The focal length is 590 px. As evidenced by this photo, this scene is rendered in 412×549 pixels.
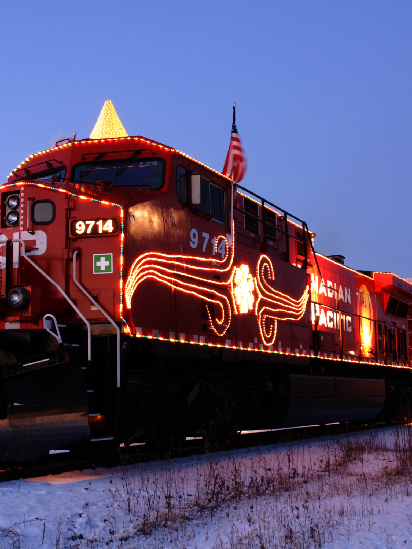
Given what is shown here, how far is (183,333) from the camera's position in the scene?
774cm

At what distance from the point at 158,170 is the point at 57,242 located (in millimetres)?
1710

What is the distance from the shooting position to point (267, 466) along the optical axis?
7.75 metres

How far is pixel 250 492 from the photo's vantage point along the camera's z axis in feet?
19.9

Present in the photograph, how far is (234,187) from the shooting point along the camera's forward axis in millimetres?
9336

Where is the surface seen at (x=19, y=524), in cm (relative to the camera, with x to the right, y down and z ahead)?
(-145, 196, 460)

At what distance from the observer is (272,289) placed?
33.4ft

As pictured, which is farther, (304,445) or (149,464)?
(304,445)

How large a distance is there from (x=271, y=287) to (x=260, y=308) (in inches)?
26.6

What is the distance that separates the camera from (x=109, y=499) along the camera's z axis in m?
5.45

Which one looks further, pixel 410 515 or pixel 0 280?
pixel 0 280

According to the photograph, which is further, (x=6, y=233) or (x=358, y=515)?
(x=6, y=233)

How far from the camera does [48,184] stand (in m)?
7.28

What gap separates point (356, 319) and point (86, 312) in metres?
9.48

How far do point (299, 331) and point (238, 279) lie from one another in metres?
2.59

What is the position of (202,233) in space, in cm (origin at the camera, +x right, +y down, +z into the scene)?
(-5, -59, 842)

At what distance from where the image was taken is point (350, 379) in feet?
41.9

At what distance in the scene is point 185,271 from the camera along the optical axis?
796cm

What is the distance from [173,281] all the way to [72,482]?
2.80 meters

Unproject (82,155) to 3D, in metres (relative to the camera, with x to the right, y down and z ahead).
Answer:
(-1.71, -1.63, 8.11)

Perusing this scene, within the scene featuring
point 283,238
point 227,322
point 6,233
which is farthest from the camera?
point 283,238

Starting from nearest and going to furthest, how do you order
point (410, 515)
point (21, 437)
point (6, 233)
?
point (410, 515), point (21, 437), point (6, 233)

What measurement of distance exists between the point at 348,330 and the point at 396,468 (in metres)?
6.96
